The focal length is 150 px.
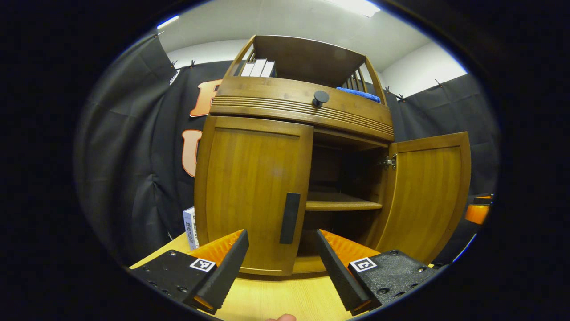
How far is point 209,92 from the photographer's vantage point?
0.696m

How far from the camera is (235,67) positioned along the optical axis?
369 mm

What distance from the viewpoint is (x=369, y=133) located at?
355 millimetres

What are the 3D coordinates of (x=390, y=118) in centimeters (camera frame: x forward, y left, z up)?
(37.1, -37.3, 17.6)

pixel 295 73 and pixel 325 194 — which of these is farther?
pixel 295 73

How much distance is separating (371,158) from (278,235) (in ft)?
1.445

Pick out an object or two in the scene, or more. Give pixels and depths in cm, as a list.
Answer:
- inner shelf [340,205]: 36.2 cm
- wooden shoe cabinet [302,95]: 34.7 cm
- dark bar handle [290,217]: 29.3 cm
- blue cloth [358,93]: 39.1 cm
- round dark knob [319,96]: 31.4 cm
- white box [190,227]: 41.1 cm

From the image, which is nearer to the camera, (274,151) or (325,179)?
(274,151)

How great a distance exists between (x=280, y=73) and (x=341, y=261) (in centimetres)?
93.2

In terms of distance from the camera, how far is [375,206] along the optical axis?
1.197 ft

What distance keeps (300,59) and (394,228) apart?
91.1 cm

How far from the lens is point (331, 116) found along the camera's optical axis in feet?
1.141

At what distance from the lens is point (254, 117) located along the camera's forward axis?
33.3cm

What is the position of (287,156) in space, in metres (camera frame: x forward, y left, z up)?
(0.324, -0.010, 0.017)

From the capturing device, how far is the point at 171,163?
70.9cm

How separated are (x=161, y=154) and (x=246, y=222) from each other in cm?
80.3

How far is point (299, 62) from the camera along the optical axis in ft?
1.916

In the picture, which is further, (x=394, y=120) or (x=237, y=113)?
(x=394, y=120)
